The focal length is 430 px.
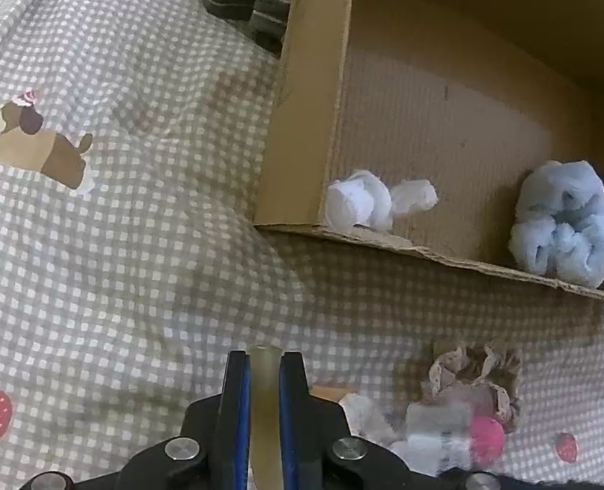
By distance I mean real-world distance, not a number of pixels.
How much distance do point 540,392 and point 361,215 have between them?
17.0 cm

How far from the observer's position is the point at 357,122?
0.246 m

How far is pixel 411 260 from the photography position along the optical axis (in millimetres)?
227

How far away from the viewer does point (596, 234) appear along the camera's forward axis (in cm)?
23.2

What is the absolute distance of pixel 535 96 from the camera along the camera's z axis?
0.292m

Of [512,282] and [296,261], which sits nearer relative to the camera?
[296,261]

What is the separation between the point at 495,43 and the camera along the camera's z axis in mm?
279

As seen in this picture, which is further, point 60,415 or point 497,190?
point 497,190

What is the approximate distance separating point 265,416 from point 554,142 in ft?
1.004

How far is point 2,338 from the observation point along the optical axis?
158 mm

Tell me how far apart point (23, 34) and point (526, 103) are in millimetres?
356

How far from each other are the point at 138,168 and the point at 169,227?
38 mm

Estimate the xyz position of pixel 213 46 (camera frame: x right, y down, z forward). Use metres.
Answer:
(-0.054, -0.128, 0.254)

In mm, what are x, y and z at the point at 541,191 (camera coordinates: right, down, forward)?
(158, -35, 254)

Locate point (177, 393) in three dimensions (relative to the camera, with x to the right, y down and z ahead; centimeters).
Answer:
(-5.2, 6.3, 17.1)

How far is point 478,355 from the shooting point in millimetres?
219

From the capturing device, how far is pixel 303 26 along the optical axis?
18.9 cm

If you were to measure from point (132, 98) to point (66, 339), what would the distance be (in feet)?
0.454

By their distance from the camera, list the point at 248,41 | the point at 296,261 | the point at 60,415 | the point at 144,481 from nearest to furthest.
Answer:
the point at 144,481 < the point at 60,415 < the point at 296,261 < the point at 248,41

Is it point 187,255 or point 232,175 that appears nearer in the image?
point 187,255

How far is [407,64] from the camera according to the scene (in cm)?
25.8

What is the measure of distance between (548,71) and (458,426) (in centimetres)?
28.5

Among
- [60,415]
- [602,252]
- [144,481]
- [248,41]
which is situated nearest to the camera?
[144,481]
